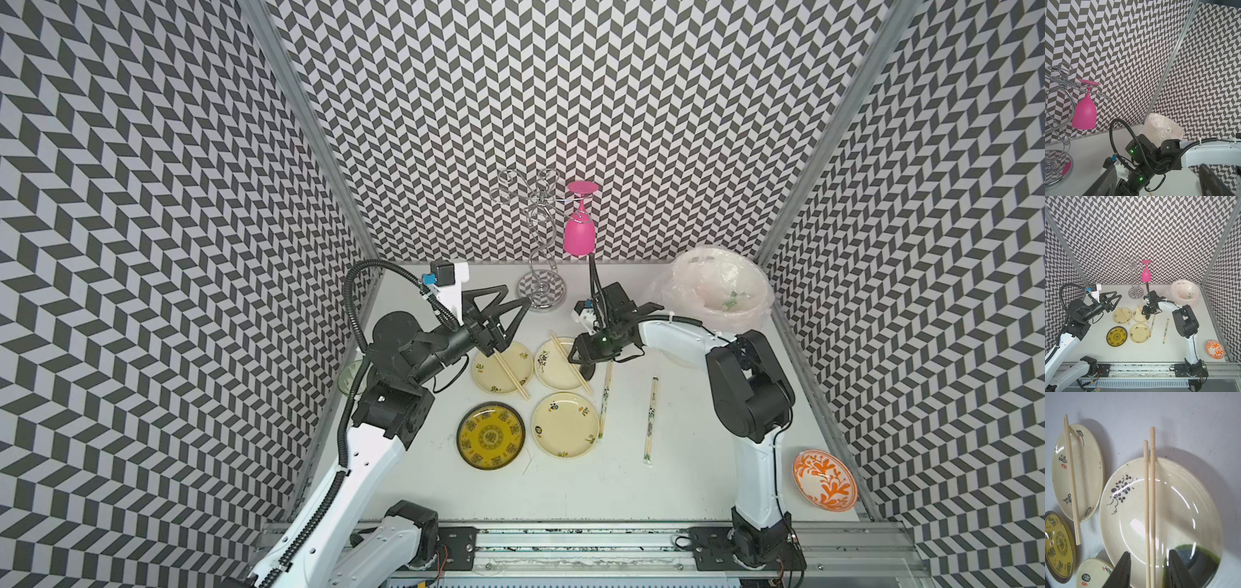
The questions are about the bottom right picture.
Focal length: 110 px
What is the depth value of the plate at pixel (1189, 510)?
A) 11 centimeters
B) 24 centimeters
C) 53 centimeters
A)
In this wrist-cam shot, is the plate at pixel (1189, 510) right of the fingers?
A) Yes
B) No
A)
